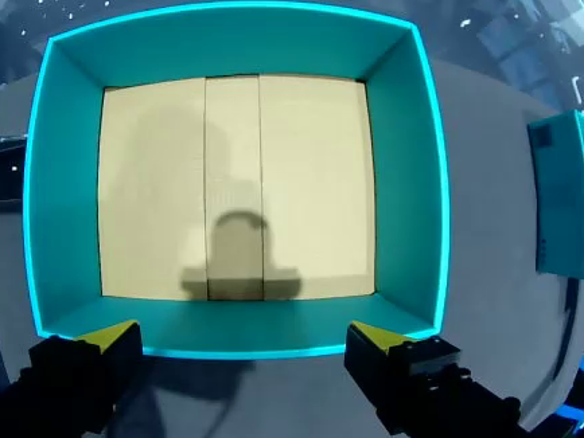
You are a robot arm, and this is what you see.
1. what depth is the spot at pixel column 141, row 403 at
About 30.8 centimetres
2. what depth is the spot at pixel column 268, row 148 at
About 33.2 centimetres
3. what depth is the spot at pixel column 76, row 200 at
About 24.8 centimetres
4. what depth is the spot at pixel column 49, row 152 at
About 19.3 centimetres
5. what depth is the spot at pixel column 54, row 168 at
About 20.4 centimetres
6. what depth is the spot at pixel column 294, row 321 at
About 26.3 centimetres
